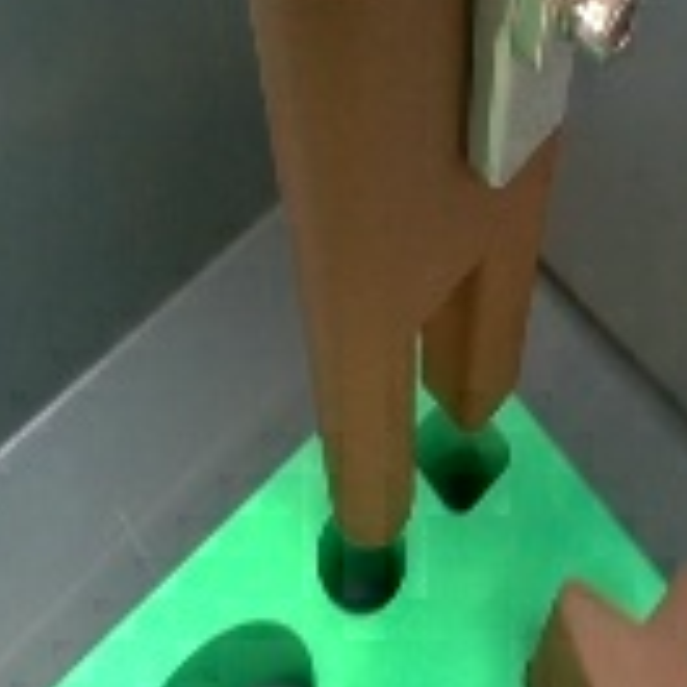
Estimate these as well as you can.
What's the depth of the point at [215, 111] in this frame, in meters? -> 0.324 meters
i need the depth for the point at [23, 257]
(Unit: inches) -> 11.7 inches
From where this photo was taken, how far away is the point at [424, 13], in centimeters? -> 11.4 centimeters
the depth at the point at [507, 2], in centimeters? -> 11.3 centimeters
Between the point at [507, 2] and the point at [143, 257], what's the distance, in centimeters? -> 23.9 centimeters
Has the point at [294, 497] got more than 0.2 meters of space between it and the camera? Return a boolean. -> true
